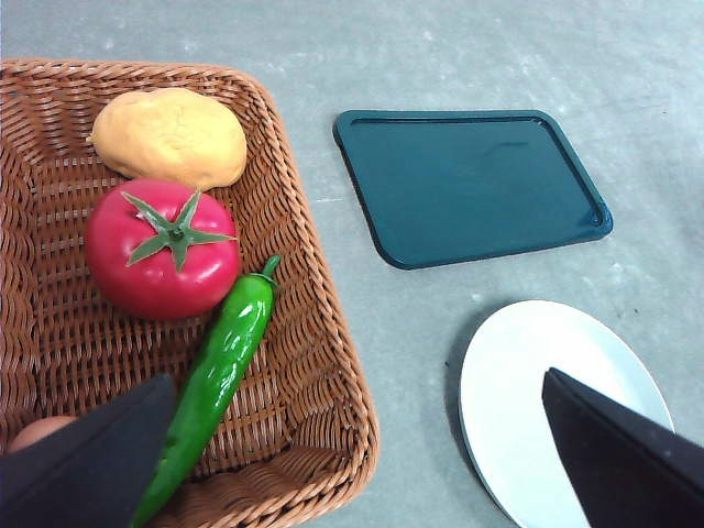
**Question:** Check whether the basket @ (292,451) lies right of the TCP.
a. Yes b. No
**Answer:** b

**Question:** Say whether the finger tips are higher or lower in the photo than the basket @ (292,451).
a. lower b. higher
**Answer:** b

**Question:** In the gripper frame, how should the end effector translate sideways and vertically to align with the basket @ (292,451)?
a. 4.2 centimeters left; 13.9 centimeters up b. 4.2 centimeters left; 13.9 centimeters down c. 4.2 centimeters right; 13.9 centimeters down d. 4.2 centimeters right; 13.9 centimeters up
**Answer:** b

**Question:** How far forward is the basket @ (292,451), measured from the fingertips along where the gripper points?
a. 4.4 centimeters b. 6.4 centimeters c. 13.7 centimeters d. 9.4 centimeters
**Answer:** c

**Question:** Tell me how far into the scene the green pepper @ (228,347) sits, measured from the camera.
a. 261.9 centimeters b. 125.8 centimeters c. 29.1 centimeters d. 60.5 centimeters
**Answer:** c

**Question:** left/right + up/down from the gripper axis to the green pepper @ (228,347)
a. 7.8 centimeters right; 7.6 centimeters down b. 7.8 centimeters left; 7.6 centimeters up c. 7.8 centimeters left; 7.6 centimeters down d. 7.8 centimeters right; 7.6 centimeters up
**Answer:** c

